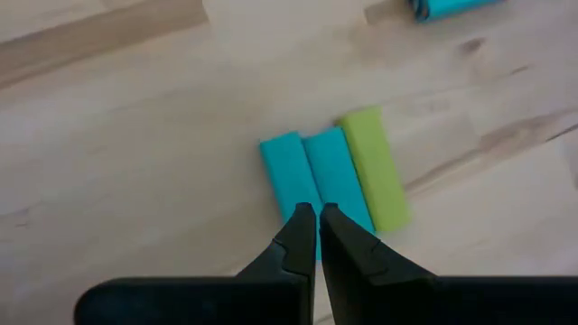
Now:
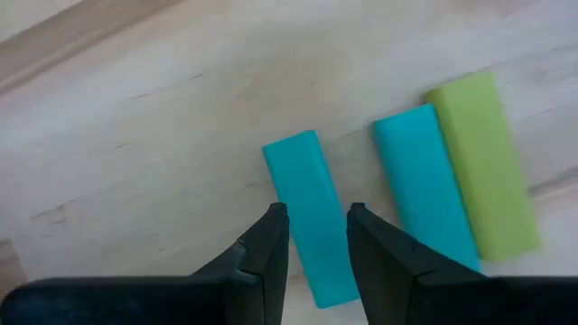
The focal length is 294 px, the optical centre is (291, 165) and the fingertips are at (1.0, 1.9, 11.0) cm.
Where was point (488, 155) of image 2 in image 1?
[377, 162]
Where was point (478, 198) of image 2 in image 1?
[373, 191]
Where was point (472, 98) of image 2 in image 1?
[366, 124]
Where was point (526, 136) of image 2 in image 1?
[400, 151]
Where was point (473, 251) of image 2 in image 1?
[372, 227]
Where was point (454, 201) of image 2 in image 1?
[358, 194]
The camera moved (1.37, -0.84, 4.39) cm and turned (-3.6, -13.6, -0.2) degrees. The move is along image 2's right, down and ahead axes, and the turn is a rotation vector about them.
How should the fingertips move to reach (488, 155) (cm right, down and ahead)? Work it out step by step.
Same point in image 1: (377, 162)
Lens distortion: small, but there's too little parallax to triangulate reliably
Estimated depth ≈ 11.7 cm
Right of the camera = (x − centre x) × depth ÷ focal length = (488 − 291) × 11.7 ÷ 294 = 7.8 cm
Down from the camera = (y − centre y) × depth ÷ focal length = (155 − 165) × 11.7 ÷ 294 = -0.4 cm
Offset = (right, down, depth) − fingertips = (7.8, -0.4, 11.7) − (1.0, 1.9, 11.0) = (6.8, -2.3, 0.7) cm
Would the fingertips close on that exact spot? no
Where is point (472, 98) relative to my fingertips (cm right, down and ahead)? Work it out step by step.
Same point in image 1: (366, 124)
Lens distortion: small, but there's too little parallax to triangulate reliably
Estimated depth ≈ 11.6 cm
Right of the camera ≈ 7.3 cm
Down from the camera ≈ -2.7 cm
Offset = (right, down, depth) − fingertips = (7.3, -2.7, 11.6) − (1.0, 1.9, 11.0) = (6.3, -4.6, 0.6) cm
Would the fingertips close on that exact spot? no
